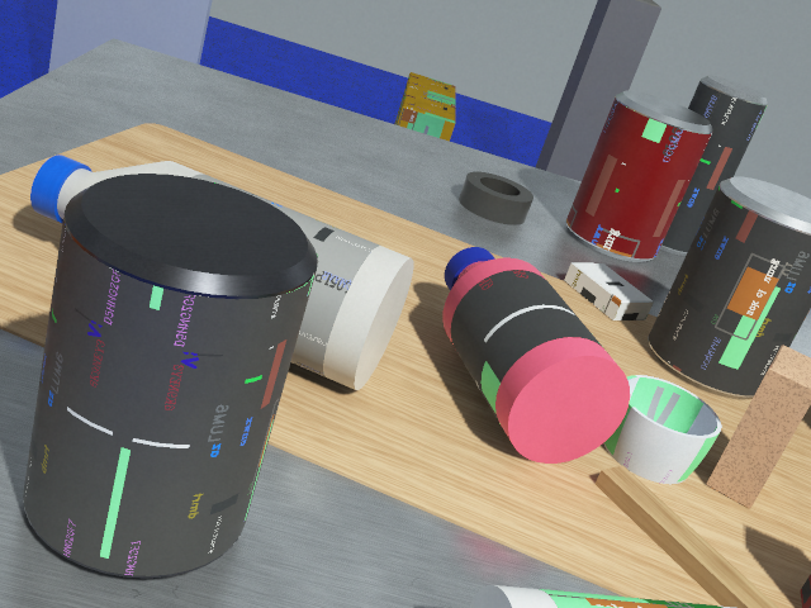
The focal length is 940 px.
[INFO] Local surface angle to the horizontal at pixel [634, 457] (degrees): 80
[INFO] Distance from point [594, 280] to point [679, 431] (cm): 15.8
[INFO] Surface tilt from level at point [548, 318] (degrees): 15
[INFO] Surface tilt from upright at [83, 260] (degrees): 0
